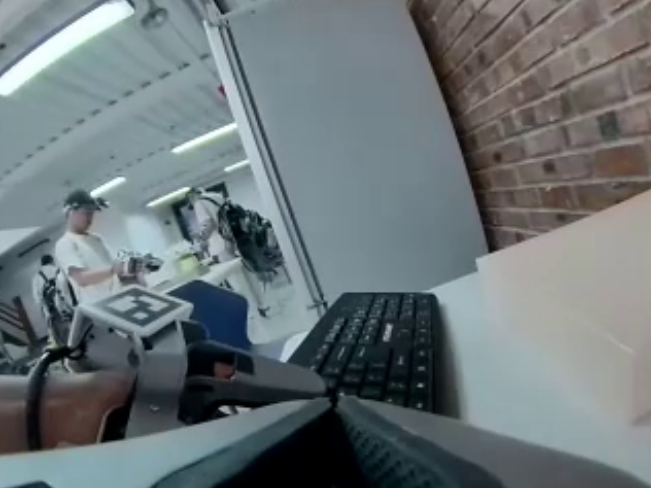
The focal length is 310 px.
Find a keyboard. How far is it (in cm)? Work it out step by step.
Location: (378, 338)
Edge pixels: (300, 346), (440, 352)
Size in the image = sqrt((440 - 300)^2 + (352 - 346)^2) = 140 px
True size ≈ 14.9 cm
Depth = focal length * true size / size in the image = 310 * 14.9 / 140 = 33.0 cm
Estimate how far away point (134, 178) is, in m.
3.74
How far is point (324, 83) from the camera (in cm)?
77.8
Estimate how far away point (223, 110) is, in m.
3.61
